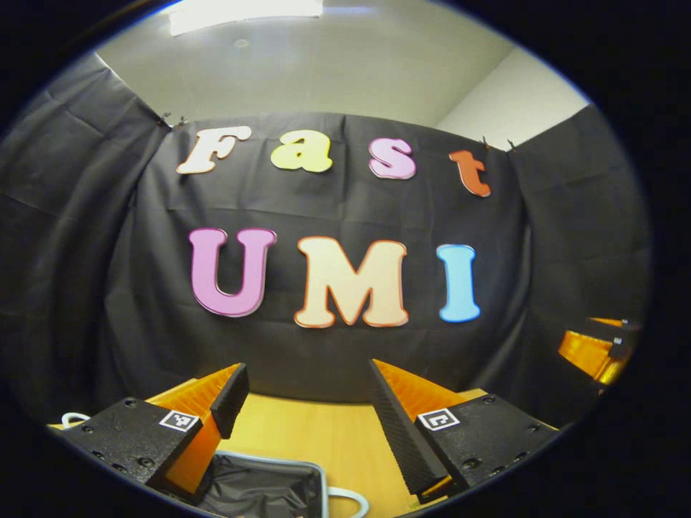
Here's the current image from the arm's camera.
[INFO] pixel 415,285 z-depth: 702 millimeters
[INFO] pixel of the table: 309,432
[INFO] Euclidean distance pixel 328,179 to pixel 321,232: 230 millimeters
